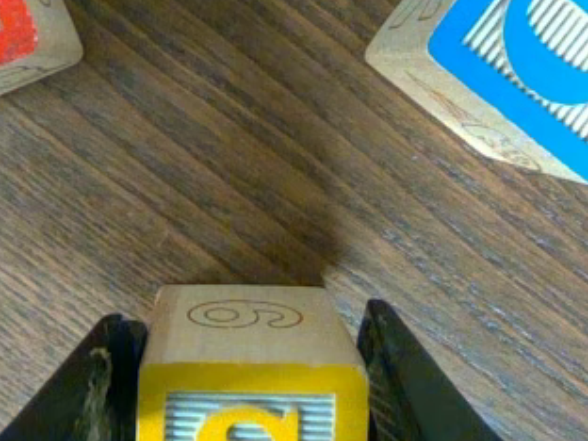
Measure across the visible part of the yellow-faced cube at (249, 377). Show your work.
Real size ≈ 2.8 cm
Endpoints: (140, 377), (366, 377)
Size in pixels = 366 - 140 = 226 px
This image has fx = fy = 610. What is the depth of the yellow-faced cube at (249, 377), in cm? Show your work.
Depth = focal length * real size / size in pixels = 610 * 2.8 / 226 = 7.6 cm
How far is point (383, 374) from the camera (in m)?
0.075
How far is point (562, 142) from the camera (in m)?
0.078
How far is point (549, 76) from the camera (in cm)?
7.8
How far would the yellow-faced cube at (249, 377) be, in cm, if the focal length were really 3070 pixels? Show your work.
Depth = focal length * real size / size in pixels = 3070 * 2.8 / 226 = 38.0 cm
